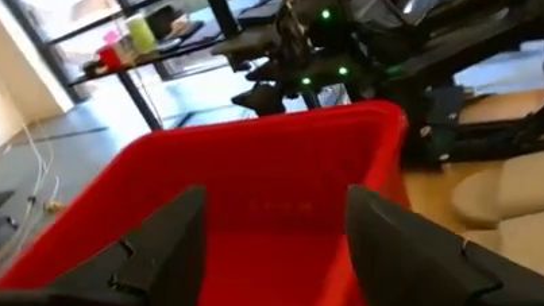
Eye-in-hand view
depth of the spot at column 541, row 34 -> 0.664 metres
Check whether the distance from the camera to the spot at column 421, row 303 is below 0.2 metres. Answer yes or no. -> Yes
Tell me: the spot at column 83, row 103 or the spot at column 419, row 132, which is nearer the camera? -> The spot at column 419, row 132
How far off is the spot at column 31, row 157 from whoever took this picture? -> 4.253 metres
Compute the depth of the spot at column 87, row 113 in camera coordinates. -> 4.850 metres
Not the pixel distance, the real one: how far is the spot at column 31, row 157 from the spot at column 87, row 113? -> 0.840 metres
